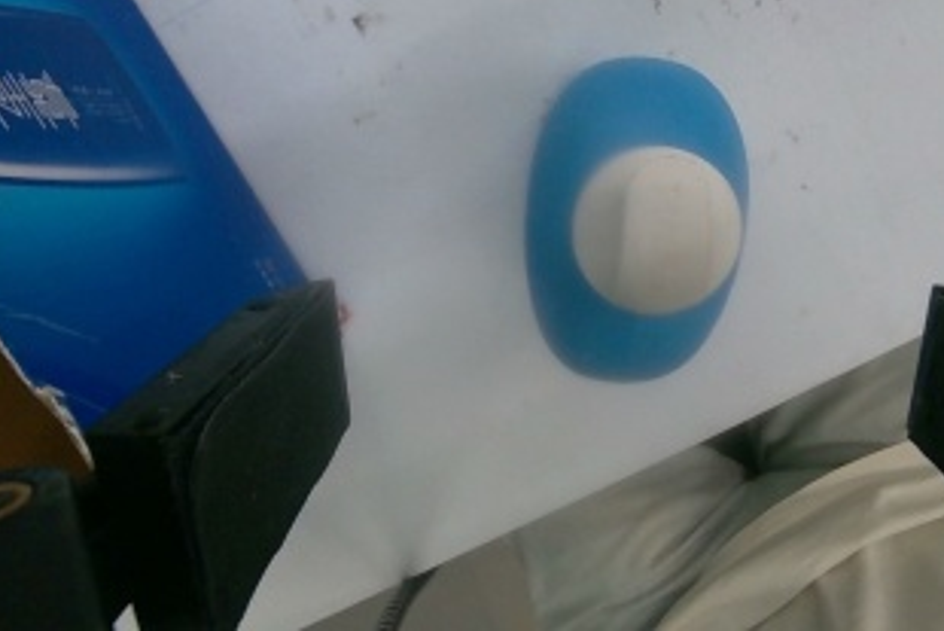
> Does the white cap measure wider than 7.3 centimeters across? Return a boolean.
False
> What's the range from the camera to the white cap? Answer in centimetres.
12.1
